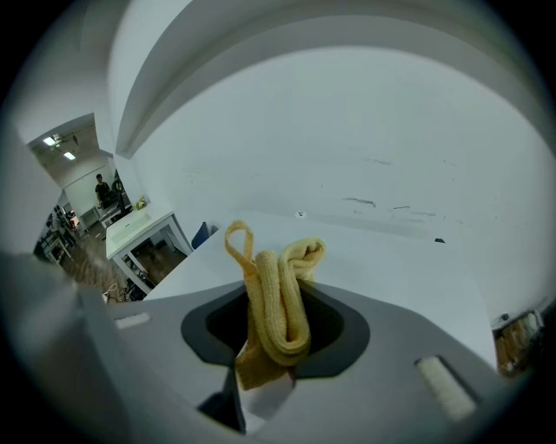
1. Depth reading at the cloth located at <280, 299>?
8.1 cm
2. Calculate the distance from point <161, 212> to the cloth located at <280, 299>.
132.3 cm
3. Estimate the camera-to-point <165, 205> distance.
93.6 cm
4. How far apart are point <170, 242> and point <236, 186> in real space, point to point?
187.0 cm
